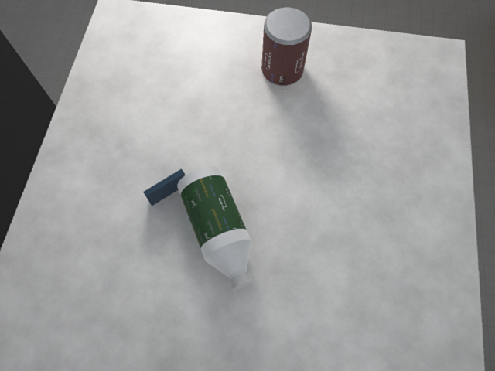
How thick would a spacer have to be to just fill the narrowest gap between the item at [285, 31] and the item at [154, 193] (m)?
About 0.23 metres.
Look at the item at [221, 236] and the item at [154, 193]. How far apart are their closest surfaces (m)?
About 0.01 metres.
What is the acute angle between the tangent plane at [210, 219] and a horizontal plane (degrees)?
About 14 deg.
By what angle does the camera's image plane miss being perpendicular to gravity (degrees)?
About 23 deg.
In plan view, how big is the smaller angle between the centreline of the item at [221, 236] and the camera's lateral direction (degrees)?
About 68 deg.
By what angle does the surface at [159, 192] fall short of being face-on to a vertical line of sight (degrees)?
About 89 deg.
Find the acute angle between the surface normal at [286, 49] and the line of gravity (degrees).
About 90 deg.
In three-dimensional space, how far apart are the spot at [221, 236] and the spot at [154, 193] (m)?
About 0.13 metres.
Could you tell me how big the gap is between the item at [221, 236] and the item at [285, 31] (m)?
About 0.20 metres.
